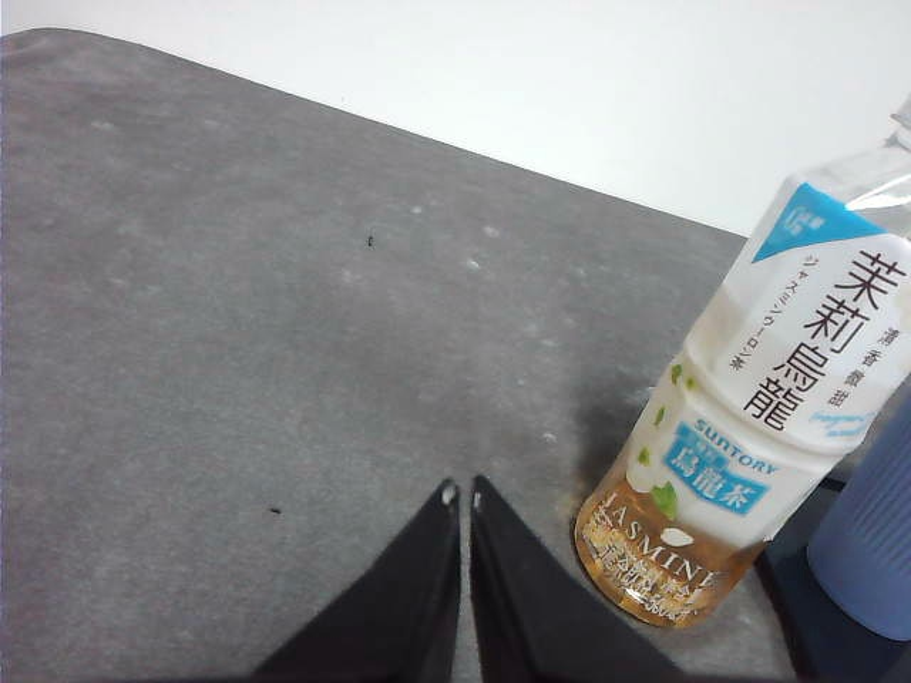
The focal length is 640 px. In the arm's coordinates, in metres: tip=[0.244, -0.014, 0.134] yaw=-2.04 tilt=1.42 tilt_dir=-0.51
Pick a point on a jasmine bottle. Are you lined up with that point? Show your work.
Jasmine bottle: pixel (763, 413)
Where the gripper would land if lowered vertically: below the picture
Gap right in the picture ≈ 0.099 m
Gap up in the picture ≈ 0.076 m
Picture right, in the arm's axes = (cos(yaw), sin(yaw)) = (cos(-2.04), sin(-2.04)) = (-0.452, -0.892)
Picture up, in the arm's axes = (-sin(yaw), cos(yaw)) = (0.892, -0.452)
Move = gap right * picture right + gap up * picture up = 0.099 * (-0.452, -0.892) + 0.076 * (0.892, -0.452) = (0.023, -0.123) m
Target = tip + move = (0.244, -0.014) + (0.023, -0.123) = (0.267, -0.137) m
Distance to move = sqrt(0.023^2 + (-0.123)^2) = 0.125 m
Lined up (within 0.02 m)? 0.125 >= 0.02, so no
